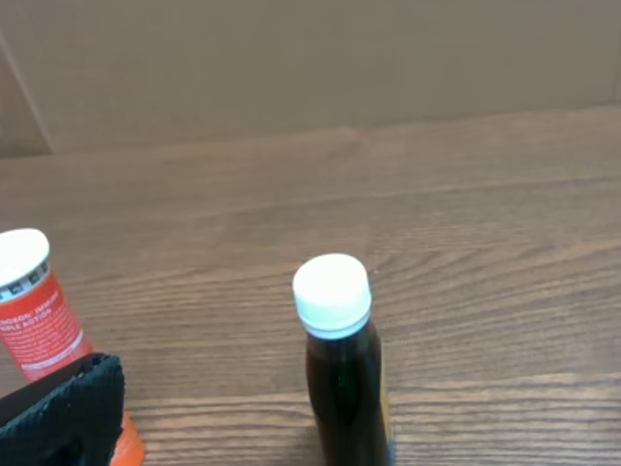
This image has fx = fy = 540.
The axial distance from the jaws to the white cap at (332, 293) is 9.6 cm.
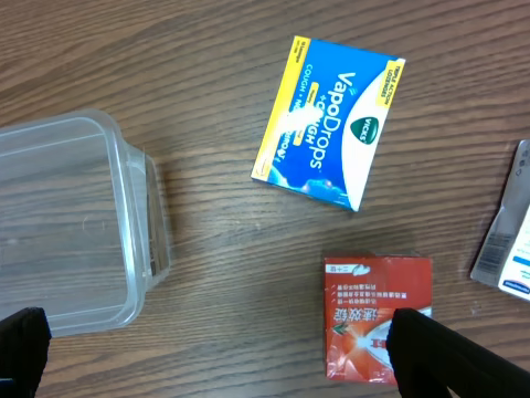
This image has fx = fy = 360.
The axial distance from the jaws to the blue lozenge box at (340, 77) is 20.0 cm.
